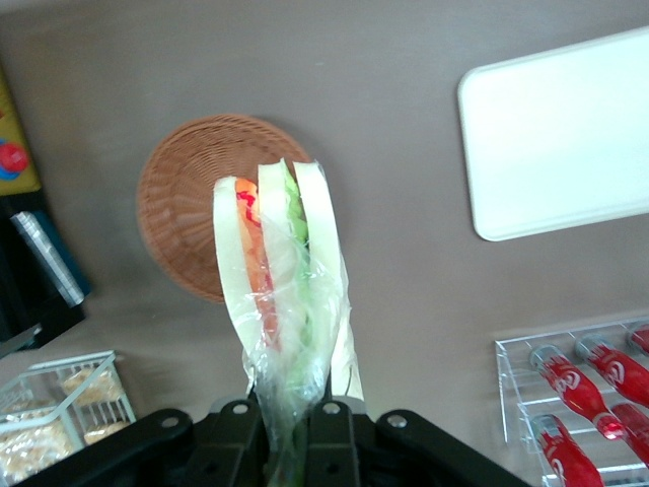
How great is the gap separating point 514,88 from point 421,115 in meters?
0.139

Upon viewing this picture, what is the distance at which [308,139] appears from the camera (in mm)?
613

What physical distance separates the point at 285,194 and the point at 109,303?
2.202ft

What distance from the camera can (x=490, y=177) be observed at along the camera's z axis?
2.008 ft

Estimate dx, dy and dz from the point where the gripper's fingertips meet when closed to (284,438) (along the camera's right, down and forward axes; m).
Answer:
(-0.001, 0.007, -0.041)

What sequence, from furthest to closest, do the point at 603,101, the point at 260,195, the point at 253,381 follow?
the point at 603,101, the point at 260,195, the point at 253,381

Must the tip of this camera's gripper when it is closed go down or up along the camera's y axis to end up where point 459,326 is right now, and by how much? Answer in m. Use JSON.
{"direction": "down", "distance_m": 0.084}

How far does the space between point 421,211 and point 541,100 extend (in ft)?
0.774

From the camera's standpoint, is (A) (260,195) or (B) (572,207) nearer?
(A) (260,195)

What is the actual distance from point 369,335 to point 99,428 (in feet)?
1.830

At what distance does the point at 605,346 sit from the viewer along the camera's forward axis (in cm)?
65.7

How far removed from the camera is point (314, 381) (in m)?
0.127

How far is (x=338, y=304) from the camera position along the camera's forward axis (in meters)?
0.147

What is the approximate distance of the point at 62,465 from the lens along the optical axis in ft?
0.300

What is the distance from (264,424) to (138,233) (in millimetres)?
633

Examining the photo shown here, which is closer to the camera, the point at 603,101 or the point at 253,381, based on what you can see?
the point at 253,381

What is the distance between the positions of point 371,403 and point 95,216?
1.958ft

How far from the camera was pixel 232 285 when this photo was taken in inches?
5.84

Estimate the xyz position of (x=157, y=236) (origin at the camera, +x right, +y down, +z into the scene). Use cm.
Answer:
(-27.1, -1.9, 62.8)

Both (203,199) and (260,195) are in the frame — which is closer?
(260,195)

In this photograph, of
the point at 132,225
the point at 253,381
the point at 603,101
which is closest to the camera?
the point at 253,381

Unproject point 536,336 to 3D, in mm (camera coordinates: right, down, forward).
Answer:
(369, 154, 689)

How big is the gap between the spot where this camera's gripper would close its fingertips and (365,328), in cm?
55.1

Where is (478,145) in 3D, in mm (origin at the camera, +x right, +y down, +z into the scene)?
(231, -158, 599)

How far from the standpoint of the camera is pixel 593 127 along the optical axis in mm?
586

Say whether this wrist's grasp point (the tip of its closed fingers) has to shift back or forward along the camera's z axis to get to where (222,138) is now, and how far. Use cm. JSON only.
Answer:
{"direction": "forward", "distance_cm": 43.3}

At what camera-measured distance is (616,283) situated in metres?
0.656
